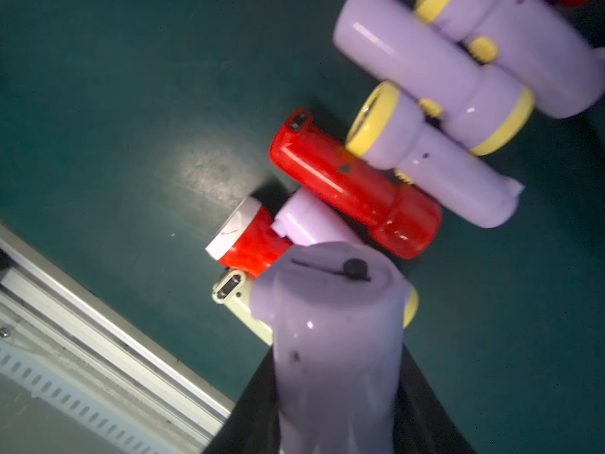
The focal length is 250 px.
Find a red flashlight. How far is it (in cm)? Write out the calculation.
Location: (400, 215)
Endpoints: (278, 130), (431, 239)
Apparent size = sqrt((431 - 278)**2 + (239 - 130)**2) = 188 px
Actual size ~ 12.3 cm
Distance = focal length * actual size / apparent size = 250 * 12.3 / 188 = 16.4 cm
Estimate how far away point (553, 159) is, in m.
0.20
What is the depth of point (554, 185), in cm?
20.5
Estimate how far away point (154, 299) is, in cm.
23.3
